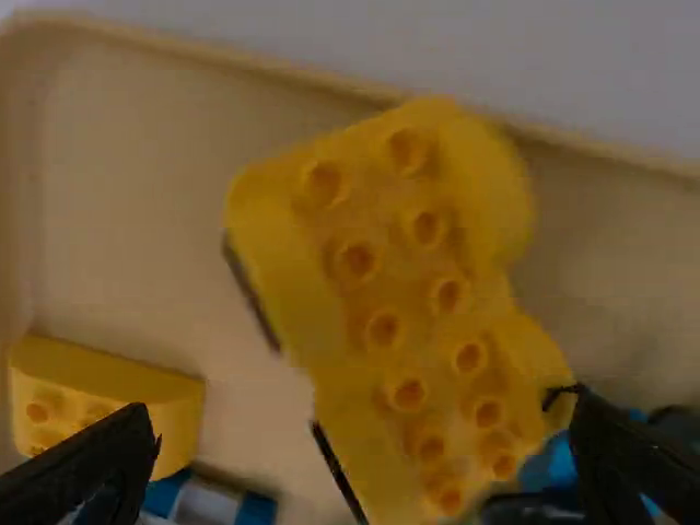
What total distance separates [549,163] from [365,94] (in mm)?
50

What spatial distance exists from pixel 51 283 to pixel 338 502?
12.3cm

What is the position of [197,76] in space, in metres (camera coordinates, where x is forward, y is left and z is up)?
(0.113, 0.043, 0.051)

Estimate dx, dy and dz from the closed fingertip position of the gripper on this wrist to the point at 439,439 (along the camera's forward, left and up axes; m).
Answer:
(0.001, -0.017, -0.004)

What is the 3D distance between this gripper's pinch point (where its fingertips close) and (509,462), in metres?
0.036

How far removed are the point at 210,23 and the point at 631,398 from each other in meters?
0.153

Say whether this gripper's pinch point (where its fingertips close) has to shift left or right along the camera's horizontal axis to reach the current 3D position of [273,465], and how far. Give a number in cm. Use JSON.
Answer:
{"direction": "left", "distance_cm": 3.1}

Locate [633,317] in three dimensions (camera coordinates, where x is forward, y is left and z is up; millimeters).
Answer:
(121, -78, -15)

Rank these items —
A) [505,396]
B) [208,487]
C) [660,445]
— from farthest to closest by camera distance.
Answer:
[208,487]
[505,396]
[660,445]

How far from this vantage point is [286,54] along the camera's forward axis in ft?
0.342

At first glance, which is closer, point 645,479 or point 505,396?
point 645,479

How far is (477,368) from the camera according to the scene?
0.311 feet

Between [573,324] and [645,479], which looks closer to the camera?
[645,479]

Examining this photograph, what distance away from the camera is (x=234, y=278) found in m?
0.130

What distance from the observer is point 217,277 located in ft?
0.431

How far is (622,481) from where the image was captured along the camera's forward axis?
7.9 cm

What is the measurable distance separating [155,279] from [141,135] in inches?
1.72

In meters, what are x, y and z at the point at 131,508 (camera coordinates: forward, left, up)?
(0.085, 0.046, -0.049)

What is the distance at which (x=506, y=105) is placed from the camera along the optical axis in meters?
0.103

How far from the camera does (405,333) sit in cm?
9.0

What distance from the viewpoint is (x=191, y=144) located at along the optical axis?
0.391ft

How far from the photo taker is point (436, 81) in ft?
0.338

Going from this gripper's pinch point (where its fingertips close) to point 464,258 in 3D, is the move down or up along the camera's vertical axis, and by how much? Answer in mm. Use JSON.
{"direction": "up", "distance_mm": 36}

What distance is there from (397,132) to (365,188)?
0.041ft

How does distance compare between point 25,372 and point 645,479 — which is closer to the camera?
point 645,479

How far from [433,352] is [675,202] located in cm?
7.7

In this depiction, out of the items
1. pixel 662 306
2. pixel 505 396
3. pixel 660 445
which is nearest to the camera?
pixel 660 445
